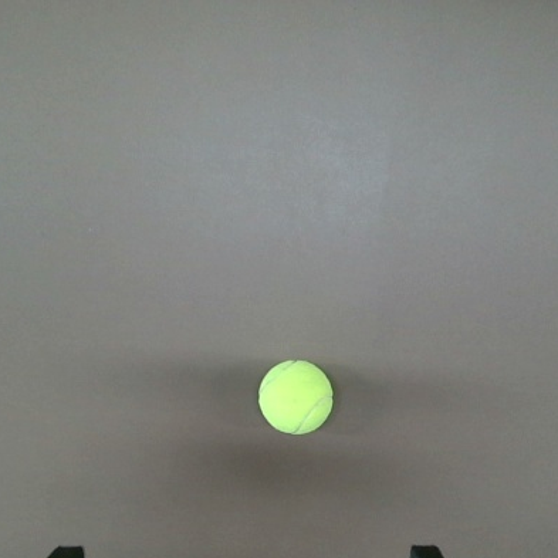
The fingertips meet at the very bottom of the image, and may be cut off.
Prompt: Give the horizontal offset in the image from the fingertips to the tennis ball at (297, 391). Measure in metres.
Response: Right 0.021m

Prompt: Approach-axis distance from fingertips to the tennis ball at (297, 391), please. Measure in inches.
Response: 12.2in

